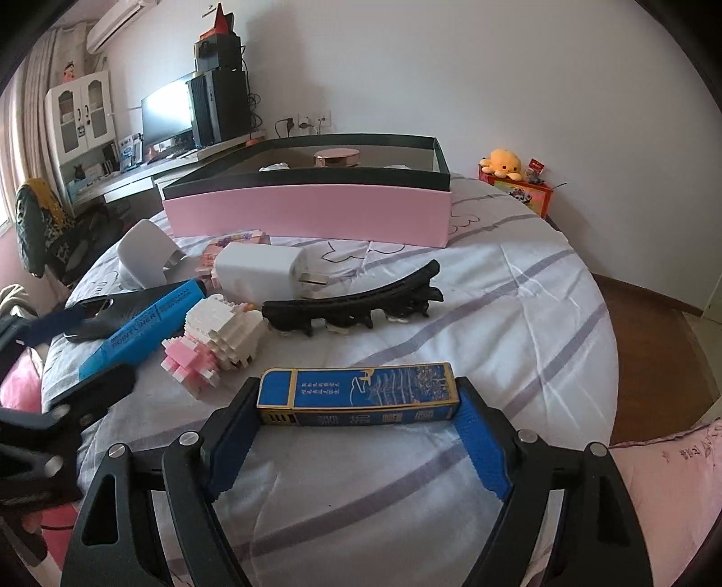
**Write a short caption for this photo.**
Gripper holding a slim blue box over a cluttered table

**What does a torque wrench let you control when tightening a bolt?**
How much turning force is applied

**Would you say the yellow plush octopus @ <502, 163> or the object @ <519, 316> is farther from the camera? Format: JSON**
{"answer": "yellow plush octopus"}

**Do you know how wide the flat carton @ <356, 393> is? (Unit: mm) Format: JSON**
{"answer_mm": 22}

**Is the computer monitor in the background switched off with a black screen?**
No, the screen is lit up brightly.

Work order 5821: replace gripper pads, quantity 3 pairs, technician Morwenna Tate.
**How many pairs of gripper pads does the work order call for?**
The work order calls for 3 pairs of gripper pads.

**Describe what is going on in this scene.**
A black gripper is closed around a narrow blue box with gold trim, above a table covered in a pale striped cloth. Other small items and a large pink and black box sit on the table. A desk with a computer and a white cabinet are at the back of the room.

